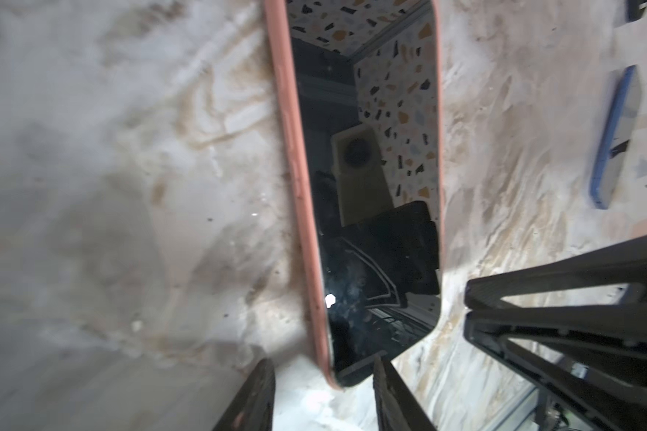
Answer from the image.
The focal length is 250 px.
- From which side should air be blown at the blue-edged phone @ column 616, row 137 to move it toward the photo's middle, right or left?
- Right.
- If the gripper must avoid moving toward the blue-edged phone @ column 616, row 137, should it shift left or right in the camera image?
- Left.
